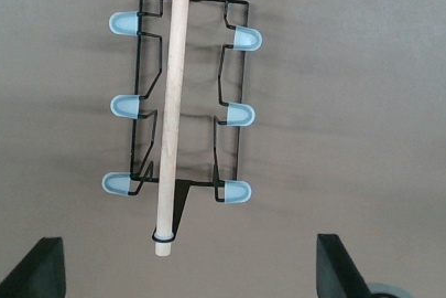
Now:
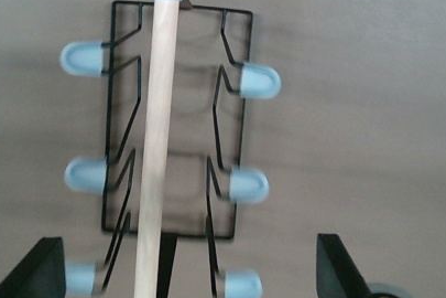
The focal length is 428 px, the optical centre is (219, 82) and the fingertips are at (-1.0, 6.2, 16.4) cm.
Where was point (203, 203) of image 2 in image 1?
[211, 156]
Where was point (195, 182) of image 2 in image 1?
[204, 139]
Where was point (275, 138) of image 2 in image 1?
[268, 103]
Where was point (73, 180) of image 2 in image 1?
[114, 112]
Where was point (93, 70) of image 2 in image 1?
[130, 30]
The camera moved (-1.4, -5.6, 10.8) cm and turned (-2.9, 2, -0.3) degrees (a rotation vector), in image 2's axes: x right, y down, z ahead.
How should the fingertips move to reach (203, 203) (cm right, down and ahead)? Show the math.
Match in image 1: (211, 156)
Lens distortion: small
Corrected for the turn = (211, 156) rotated by (2.9, -2, 0.3) degrees = (196, 134)
Disparity in y = 134 − 203 = -69 px
Pixels from centre = 134 − 82 = 52 px
Depth = (focal length × move down − pixels from centre × move ahead) / disparity = (428 × (-5.6) − 52 × 10.8) / (-69) = (-2396.8 − 561.6) / (-69) = -2958.4 / (-69) = 42.9 cm
Right of the camera = (x − centre x) × depth / focal length = (203 − 219) × 42.9 / 428 = -1.6 cm
Down from the camera = (y − centre y) × depth / focal length = (203 − 82) × 42.9 / 428 = 12.1 cm
Offset = (right, down, depth) − fingertips = (-1.6, 12.1, 42.9) − (-1.0, 6.2, 16.4) = (-0.6, 5.9, 26.5) cm
Would closing now pinch that exact spot? no
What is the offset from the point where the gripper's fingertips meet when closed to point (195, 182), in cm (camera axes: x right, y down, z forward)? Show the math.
Match in image 1: (204, 139)
Lens distortion: small
Corrected for the turn = (204, 139) rotated by (2.9, -2, 0.3) degrees = (189, 117)
Disparity in y = 117 − 182 = -65 px
Pixels from centre = 117 − 82 = 35 px
Depth = (focal length × move down − pixels from centre × move ahead) / disparity = (428 × (-5.6) − 35 × 10.8) / (-65) = (-2396.8 − 378) / (-65) = -2774.8 / (-65) = 42.7 cm
Right of the camera = (x − centre x) × depth / focal length = (195 − 219) × 42.7 / 428 = -2.4 cm
Down from the camera = (y − centre y) × depth / focal length = (182 − 82) × 42.7 / 428 = 10.0 cm
Offset = (right, down, depth) − fingertips = (-2.4, 10.0, 42.7) − (-1.0, 6.2, 16.4) = (-1.4, 3.8, 26.3) cm
Would closing now pinch that exact spot? no
